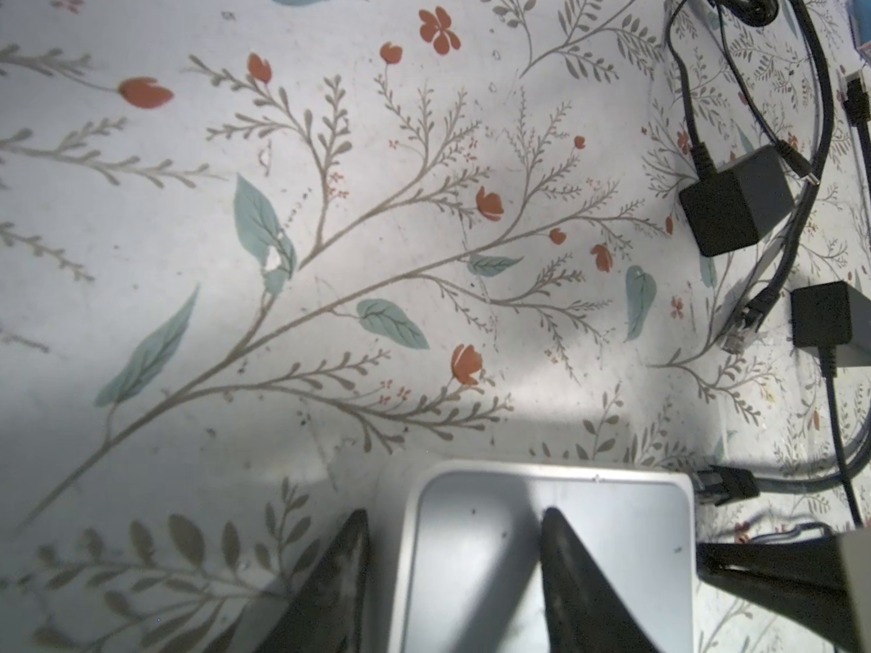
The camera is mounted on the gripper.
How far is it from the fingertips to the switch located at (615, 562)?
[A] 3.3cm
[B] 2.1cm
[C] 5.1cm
[C]
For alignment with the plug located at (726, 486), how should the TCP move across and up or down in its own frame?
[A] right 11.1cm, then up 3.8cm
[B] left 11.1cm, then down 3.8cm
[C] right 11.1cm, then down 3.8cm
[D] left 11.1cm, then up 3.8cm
[C]
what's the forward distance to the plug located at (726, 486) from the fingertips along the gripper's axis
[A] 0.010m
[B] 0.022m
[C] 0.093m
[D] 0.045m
[D]
